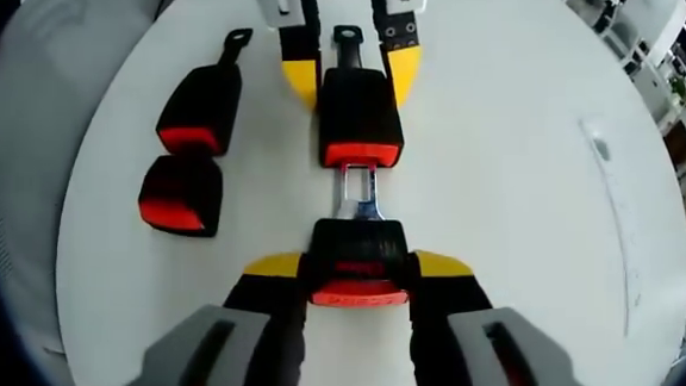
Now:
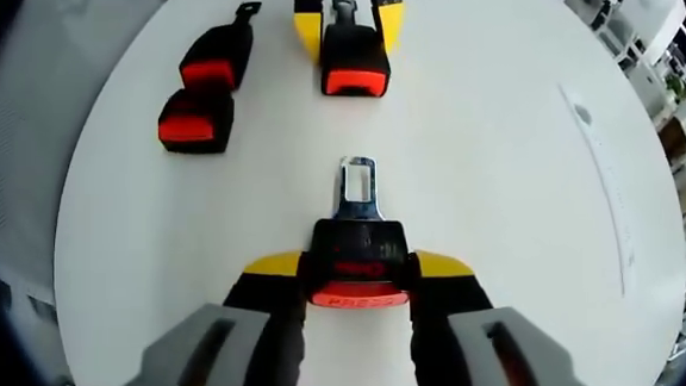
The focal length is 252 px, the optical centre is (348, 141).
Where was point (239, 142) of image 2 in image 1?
[231, 222]
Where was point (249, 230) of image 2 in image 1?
hidden
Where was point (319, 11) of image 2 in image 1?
[314, 55]
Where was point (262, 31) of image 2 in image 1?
[253, 71]
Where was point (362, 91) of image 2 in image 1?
[369, 164]
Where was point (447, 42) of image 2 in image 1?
[464, 78]
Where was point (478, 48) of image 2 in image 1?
[496, 82]
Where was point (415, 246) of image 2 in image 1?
hidden
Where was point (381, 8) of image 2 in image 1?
[391, 54]
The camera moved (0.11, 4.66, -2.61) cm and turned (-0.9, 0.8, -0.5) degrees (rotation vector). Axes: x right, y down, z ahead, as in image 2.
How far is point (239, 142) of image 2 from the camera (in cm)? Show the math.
Match in image 1: (231, 222)
Lens distortion: too large to triangulate
Depth by eye ≈ 16.4 cm
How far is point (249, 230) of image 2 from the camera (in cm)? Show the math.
Match in image 1: hidden, so can't triangulate
Depth by eye ≈ 13.4 cm
